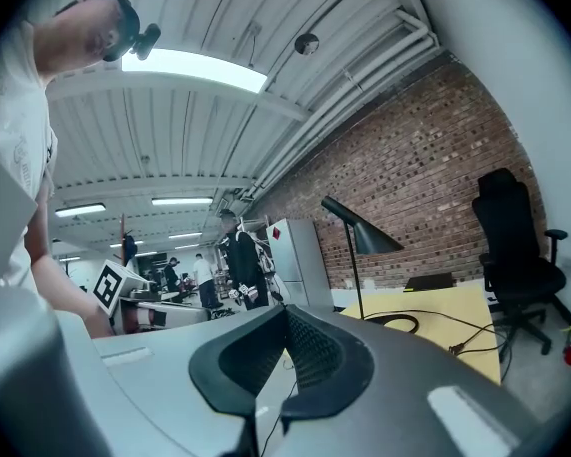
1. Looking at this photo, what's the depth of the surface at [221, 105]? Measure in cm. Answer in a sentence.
The range from the camera to the surface at [221, 105] is 150 cm.
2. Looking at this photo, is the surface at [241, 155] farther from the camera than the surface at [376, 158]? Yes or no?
Yes
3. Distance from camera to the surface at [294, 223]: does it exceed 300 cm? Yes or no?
No
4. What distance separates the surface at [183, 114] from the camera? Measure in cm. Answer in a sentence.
From where the picture was taken, the surface at [183, 114] is about 141 cm away.
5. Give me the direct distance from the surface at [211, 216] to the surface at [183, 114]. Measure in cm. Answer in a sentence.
Measured point to point, the surface at [211, 216] and the surface at [183, 114] are 343 cm apart.
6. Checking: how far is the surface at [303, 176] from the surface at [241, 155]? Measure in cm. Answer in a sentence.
In the real scene, the surface at [303, 176] and the surface at [241, 155] are separated by 121 cm, point to point.
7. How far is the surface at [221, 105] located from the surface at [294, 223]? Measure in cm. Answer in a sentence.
As the crow flies, the surface at [221, 105] to the surface at [294, 223] is 183 cm.
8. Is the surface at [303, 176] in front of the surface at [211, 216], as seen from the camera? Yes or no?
Yes
